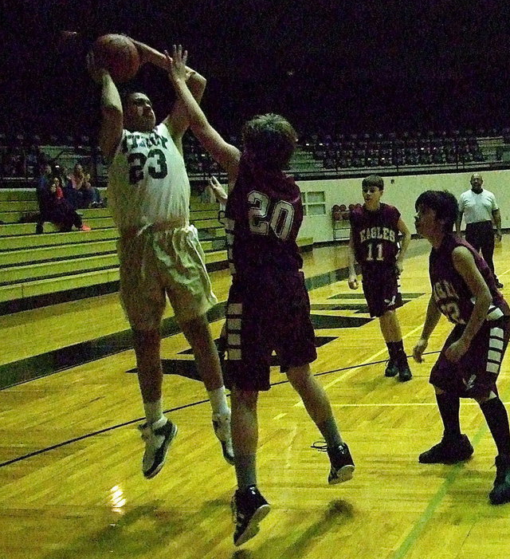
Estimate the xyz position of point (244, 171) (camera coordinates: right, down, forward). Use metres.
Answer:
(-0.04, -0.41, 3.15)

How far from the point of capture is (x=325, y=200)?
2470 centimetres

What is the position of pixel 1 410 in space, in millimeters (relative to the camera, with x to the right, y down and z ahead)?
(-1700, 875, 5617)

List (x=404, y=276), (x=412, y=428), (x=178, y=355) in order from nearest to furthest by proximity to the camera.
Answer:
1. (x=412, y=428)
2. (x=178, y=355)
3. (x=404, y=276)

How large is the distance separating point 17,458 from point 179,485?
109cm

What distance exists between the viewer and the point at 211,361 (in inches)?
150

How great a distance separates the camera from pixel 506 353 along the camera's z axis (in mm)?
6652

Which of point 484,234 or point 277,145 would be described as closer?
point 277,145

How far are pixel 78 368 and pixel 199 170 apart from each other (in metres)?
15.4

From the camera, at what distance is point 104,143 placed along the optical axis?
143 inches

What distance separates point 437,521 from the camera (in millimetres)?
3195

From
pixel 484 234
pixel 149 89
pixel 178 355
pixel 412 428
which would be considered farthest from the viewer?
pixel 149 89

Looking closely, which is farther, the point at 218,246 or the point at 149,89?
the point at 149,89

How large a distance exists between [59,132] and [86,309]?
335 inches

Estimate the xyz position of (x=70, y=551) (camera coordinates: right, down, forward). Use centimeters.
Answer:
(-69, 102, 314)

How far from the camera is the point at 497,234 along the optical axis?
37.1ft

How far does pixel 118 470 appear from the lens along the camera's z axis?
413cm

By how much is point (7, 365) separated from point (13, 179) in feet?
29.9

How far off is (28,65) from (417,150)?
43.7 ft

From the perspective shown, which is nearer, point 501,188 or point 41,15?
point 41,15

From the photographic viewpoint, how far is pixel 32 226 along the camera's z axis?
45.1 feet

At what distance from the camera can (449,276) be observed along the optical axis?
3645mm

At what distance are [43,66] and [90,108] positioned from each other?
1.63m
